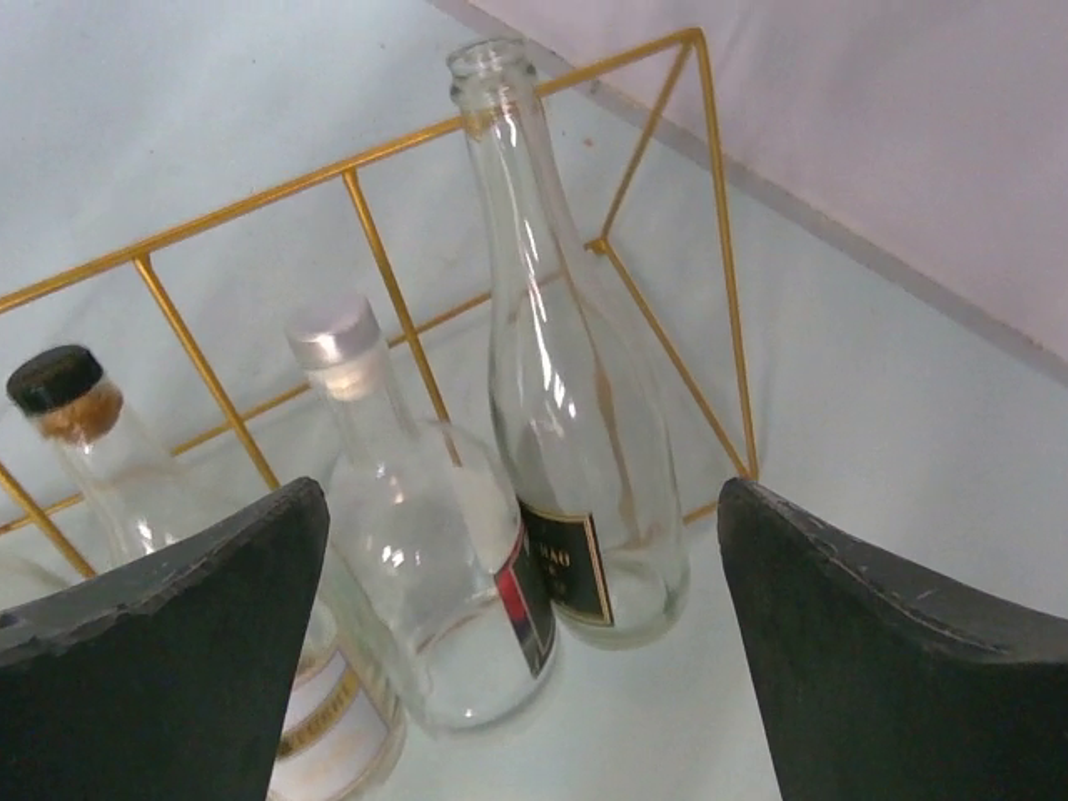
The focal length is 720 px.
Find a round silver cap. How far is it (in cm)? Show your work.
Position in the image: (331, 332)
Opposite edges: (293, 349), (373, 314)
Size in pixels = sqrt((373 - 293)^2 + (349 - 314)^2) = 87 px
Real size: about 3.1 cm
Distance from the camera = focal length * real size / size in pixels = 720 * 3.1 / 87 = 25.7 cm
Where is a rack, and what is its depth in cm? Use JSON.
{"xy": [159, 241], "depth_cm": 26.8}
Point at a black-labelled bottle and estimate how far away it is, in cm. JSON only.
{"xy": [424, 529], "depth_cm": 31.4}
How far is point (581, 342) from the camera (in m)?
0.312
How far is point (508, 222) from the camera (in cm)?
27.8
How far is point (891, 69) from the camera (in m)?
0.427
